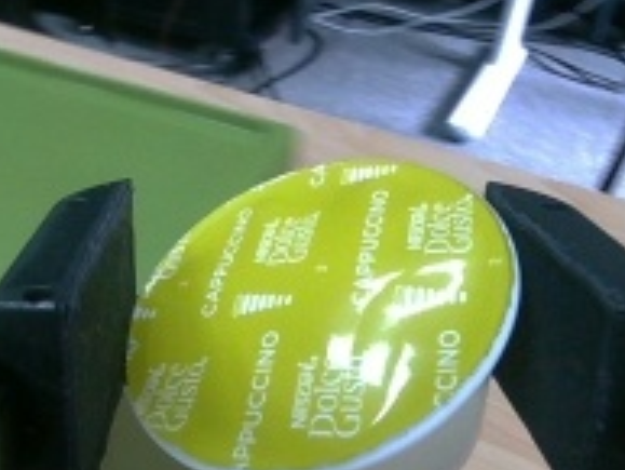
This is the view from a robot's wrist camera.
Operator: Which one is closer to the lens, the point at [474, 361] or the point at [578, 108], in this image?
Robot: point at [474, 361]
Operator: Would the point at [82, 410] be more than 5 centimeters from the camera in this shot?
Robot: Yes
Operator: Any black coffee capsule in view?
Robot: No
Operator: Find the capsule and give the pixel.
Robot: [325, 312]
